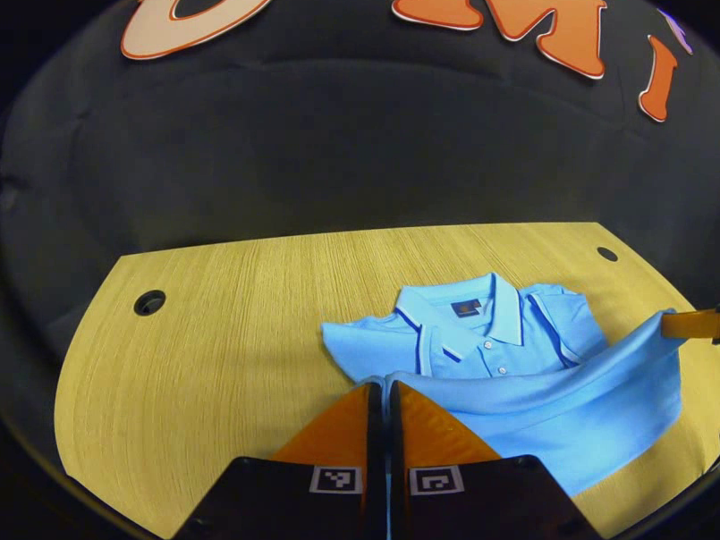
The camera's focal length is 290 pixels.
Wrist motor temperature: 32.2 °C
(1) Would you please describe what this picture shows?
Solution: A light blue polo shirt is being handled on a wood-grain table by orange-tipped grippers, with a dark backdrop and orange letters behind it.
(2) Need depth of the spot at pixel (492,110) from the camera. Use mm. No need to be exact. Tell me briefly.
Solution: 306 mm, roughly.
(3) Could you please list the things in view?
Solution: Polo shirt, table, gripper fingers, orange letters, dark backdrop
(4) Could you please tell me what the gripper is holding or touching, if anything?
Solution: The gripper is holding part of the light blue polo shirt.
(5) depth check: the wooden table at pixel (216,373) vs the spot at pixel (147,251), which is farther
Tell me briefly.
Solution: The spot at pixel (147,251).
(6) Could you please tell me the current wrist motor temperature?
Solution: 32.2 °C
(7) Estimate depth: the light blue polo shirt at pixel (493,346). Use mm. No need to be exact. Answer in a sentence.
Solution: I'd say 278 mm.
